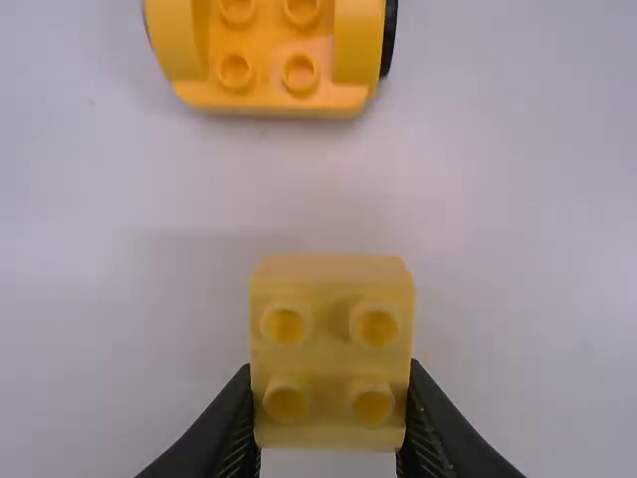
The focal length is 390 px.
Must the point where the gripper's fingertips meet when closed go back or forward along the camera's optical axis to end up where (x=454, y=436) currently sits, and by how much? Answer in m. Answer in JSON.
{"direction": "back", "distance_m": 0.035}

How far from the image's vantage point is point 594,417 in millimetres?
120

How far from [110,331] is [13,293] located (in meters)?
0.034

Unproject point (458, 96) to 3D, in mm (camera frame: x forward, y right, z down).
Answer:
(116, 39, -44)

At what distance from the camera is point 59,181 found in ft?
0.398

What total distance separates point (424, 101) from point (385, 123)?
13 mm

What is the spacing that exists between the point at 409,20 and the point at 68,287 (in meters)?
0.134

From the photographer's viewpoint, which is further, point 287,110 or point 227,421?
point 287,110

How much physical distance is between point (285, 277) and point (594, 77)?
110 mm

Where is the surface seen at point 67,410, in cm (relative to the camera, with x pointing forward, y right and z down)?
(12.6, -8.5, 5.5)

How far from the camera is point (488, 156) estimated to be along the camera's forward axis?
0.116m

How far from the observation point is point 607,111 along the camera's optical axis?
114 mm

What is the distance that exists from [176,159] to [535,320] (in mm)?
121

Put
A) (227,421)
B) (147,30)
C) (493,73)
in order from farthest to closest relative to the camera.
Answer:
(493,73) > (147,30) > (227,421)

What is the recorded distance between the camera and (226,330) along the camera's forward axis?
4.82 inches

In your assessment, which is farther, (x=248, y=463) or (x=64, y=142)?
(x=64, y=142)

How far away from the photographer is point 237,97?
10.0 cm

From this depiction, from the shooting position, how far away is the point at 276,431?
8.1cm

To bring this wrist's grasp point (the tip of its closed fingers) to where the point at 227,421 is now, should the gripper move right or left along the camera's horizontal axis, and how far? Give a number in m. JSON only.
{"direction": "left", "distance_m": 0.017}

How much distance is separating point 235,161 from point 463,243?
2.91 inches

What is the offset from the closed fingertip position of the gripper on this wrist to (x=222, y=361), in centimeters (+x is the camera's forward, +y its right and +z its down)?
(2.8, -3.4, 0.3)

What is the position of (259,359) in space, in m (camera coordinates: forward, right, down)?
(0.079, -0.014, 0.024)

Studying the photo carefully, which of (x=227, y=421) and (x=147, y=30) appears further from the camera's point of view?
(x=147, y=30)

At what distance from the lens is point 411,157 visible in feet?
0.385

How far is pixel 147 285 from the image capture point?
0.122 m

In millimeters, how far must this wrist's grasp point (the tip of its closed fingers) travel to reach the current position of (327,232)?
45

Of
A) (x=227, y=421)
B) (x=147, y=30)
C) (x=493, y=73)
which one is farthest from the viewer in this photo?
(x=493, y=73)
